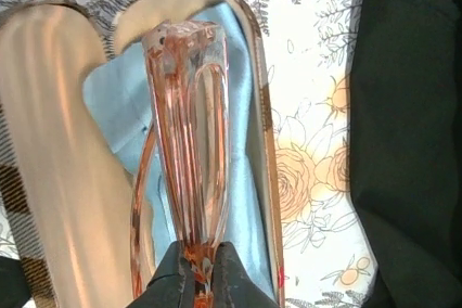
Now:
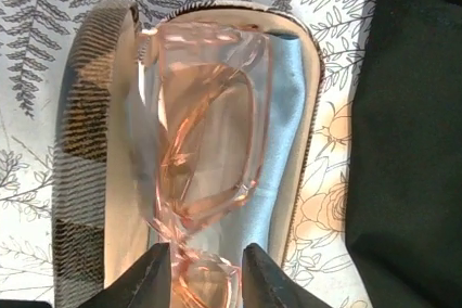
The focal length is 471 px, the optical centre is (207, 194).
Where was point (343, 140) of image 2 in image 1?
[343, 108]
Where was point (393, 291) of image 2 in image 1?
[394, 239]
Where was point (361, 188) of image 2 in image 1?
[360, 148]
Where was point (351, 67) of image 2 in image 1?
[346, 47]
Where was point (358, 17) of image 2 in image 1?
[349, 7]
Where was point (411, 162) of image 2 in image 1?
[397, 122]
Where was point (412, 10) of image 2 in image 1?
out of view
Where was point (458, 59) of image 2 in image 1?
[425, 33]
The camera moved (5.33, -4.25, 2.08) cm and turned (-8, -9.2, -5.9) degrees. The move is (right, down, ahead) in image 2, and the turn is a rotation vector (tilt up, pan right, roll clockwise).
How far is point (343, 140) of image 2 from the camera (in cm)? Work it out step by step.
Match in image 1: (343, 108)
Lens distortion: small
Corrected for the turn = (343, 108) rotated by (8, 9.2, 5.9) degrees = (449, 50)
Disparity in x = 449 - 343 = 106 px
Pixels from centre = 449 - 207 = 242 px
Depth = (focal length * move right - pixels from centre * move ahead) / disparity = (471 * 5.33 - 242 * 2.08) / 106 = (2510.43 - 503.36) / 106 = 2007.07 / 106 = 18.9 cm
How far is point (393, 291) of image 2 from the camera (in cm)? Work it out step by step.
Match in image 1: (394, 239)
Lens distortion: small
Corrected for the turn = (394, 239) rotated by (8, 9.2, 5.9) degrees = (484, 199)
Disparity in y = 199 - 291 = -92 px
Pixels from centre = 199 - 194 = 5 px
Depth = (focal length * move down - pixels from centre * move ahead) / disparity = (471 * (-4.25) - 5 * 2.08) / (-92) = (-2001.75 - 10.4) / (-92) = -2012.15 / (-92) = 21.9 cm
